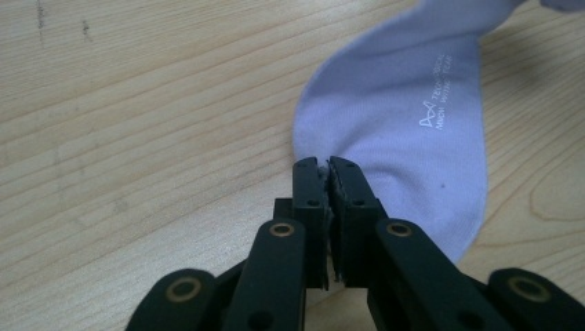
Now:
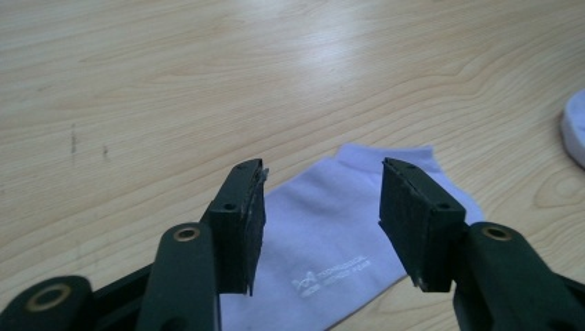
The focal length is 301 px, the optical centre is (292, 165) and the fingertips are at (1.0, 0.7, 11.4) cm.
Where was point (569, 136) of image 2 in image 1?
out of view
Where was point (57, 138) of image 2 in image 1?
[17, 8]
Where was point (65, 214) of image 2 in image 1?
[34, 107]
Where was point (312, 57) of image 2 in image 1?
out of view
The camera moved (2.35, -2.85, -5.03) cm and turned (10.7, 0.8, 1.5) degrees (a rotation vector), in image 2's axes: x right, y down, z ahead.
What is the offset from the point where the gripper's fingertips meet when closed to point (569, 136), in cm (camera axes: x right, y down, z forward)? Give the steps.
Match in image 1: out of view, so can't triangulate
Depth by eye ≈ 20.7 cm
Right of the camera ≈ 19.3 cm
Down from the camera ≈ -2.0 cm
From the fingertips = (right, down, depth) − fingertips = (19.3, -2.0, 20.7) − (1.0, 0.7, 11.4) = (18.3, -2.7, 9.3) cm
Would closing now pinch that exact spot? no
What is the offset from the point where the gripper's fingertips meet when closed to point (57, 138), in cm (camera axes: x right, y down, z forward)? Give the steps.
Match in image 1: (17, 8)
Lens distortion: small
Without the rotation = (17, 8) rotated by (-10.7, -0.8, -1.5) degrees = (26, 79)
Disparity in y = 79 − 138 = -59 px
Pixels from centre = 79 − 165 = -86 px
Depth = (focal length × move down − pixels from centre × move ahead) / disparity = (301 × (-2.85) − (-86) × (-5.03)) / (-59) = (-857.85 − 432.58) / (-59) = -1290.43 / (-59) = 21.9 cm
Right of the camera ≈ -17.4 cm
Down from the camera ≈ -2.0 cm
From the fingertips = (right, down, depth) − fingertips = (-17.4, -2.0, 21.9) − (1.0, 0.7, 11.4) = (-18.4, -2.7, 10.5) cm
Would closing now pinch that exact spot? no
